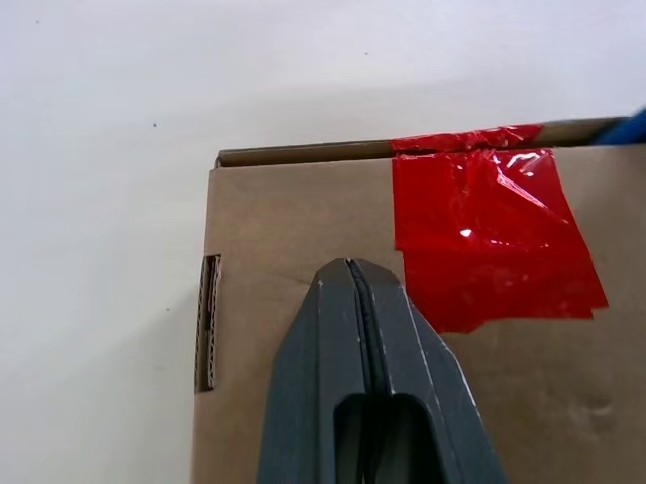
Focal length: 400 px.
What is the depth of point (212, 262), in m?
0.104
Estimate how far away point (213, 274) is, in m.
0.103
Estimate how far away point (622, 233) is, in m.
0.100
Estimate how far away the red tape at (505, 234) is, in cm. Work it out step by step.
True size: about 4.7 cm
Opposite edges: (396, 248), (576, 226)
Size in the image = sqrt((576 - 396)^2 + (248 - 226)^2) = 181 px
Depth = focal length * true size / size in the image = 400 * 4.7 / 181 = 10.4 cm
